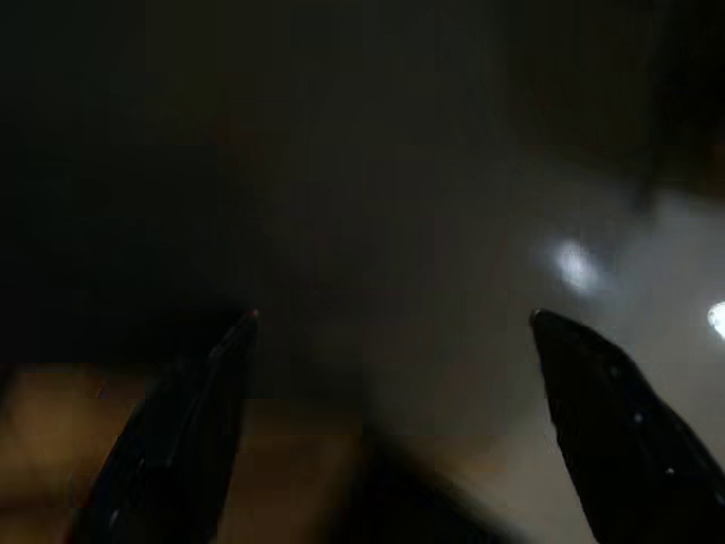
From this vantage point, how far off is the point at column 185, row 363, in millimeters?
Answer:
81 millimeters
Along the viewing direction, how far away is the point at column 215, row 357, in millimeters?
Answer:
83 millimeters
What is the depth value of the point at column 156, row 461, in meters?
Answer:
0.065 meters
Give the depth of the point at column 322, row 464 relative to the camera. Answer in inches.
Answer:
27.4 inches
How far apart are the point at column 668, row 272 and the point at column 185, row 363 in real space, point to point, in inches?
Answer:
38.5 inches
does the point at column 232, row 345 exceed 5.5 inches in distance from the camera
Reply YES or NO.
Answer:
NO
